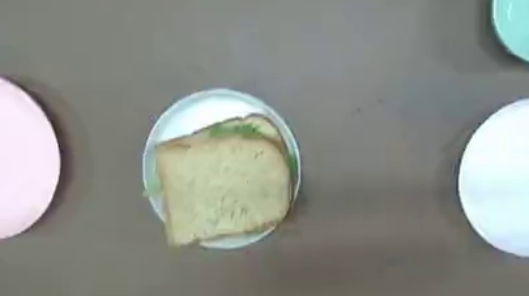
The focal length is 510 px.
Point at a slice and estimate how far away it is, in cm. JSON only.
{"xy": [226, 187], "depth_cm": 57.2}
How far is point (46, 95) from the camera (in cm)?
60.4
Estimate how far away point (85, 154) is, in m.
0.612
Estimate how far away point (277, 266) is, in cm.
62.2
